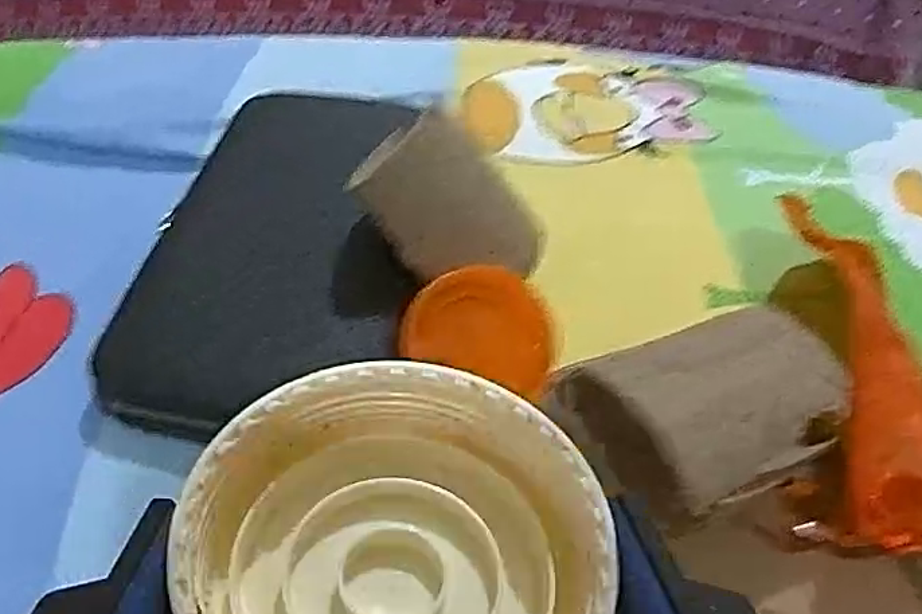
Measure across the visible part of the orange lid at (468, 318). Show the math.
Real span ≈ 4.0 cm
Endpoints: (411, 299), (556, 348)
Span in the image = sqrt((556 - 411)^2 + (348 - 299)^2) = 153 px
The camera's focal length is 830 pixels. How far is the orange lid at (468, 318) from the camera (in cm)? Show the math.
Depth = focal length * real span / span in the image = 830 * 4.0 / 153 = 21.7 cm
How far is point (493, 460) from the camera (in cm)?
11.9
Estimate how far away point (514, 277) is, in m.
0.217
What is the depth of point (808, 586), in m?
0.174
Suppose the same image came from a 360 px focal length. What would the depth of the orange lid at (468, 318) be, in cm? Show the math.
Depth = focal length * real span / span in the image = 360 * 4.0 / 153 = 9.4 cm
